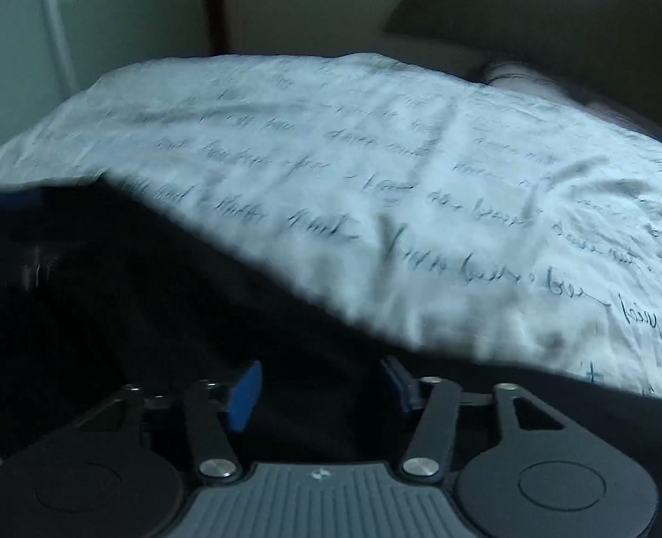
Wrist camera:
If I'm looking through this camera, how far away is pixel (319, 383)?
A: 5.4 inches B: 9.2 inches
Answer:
A
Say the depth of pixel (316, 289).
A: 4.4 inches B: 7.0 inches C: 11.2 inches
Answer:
B
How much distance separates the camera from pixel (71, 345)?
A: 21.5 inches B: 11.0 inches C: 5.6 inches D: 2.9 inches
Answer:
C
